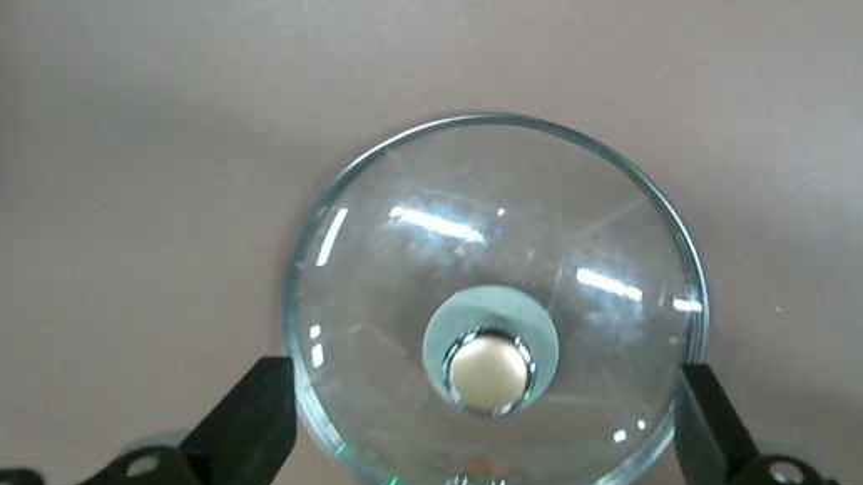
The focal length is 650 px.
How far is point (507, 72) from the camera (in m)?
0.353
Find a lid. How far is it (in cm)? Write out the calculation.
Location: (489, 229)
Edges: (280, 319), (708, 319)
Apparent size = 708 − 280 = 428 px
Actual size ≈ 24.2 cm
Depth = focal length × actual size / apparent size = 650 × 24.2 / 428 = 36.8 cm
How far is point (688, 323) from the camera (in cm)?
36.7
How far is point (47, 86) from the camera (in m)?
0.353
